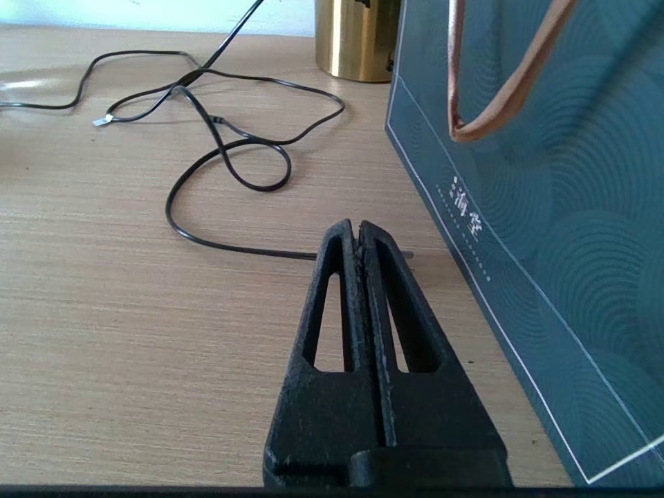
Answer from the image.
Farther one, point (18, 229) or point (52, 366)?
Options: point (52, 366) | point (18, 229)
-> point (18, 229)
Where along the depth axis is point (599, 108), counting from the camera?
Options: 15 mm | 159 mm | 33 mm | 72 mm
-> 159 mm
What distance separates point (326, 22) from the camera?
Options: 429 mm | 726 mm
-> 429 mm
